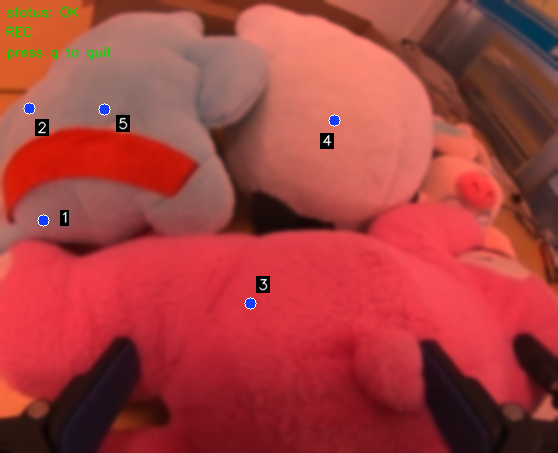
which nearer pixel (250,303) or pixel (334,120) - pixel (250,303)
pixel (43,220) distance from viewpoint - 10.8 centimetres
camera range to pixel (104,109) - 11.2 centimetres
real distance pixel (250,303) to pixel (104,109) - 9.8 centimetres
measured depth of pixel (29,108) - 10.3 centimetres
